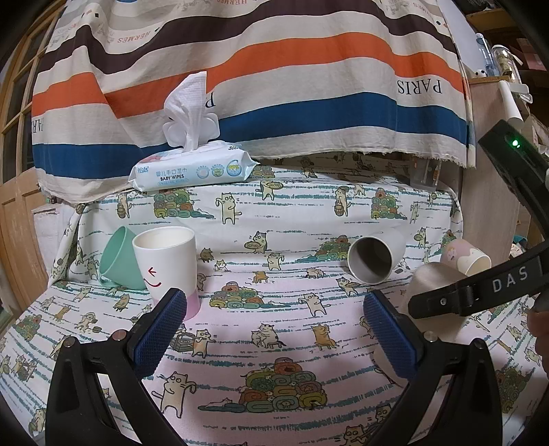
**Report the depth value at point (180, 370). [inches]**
approx. 6.3 inches

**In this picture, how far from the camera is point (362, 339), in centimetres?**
approx. 20.6 centimetres

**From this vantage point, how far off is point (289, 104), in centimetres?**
approx. 34.3 centimetres

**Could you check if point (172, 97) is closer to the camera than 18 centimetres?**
no

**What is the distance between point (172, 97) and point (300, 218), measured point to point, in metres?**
approx. 0.297 metres

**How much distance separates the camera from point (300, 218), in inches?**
approx. 13.8 inches

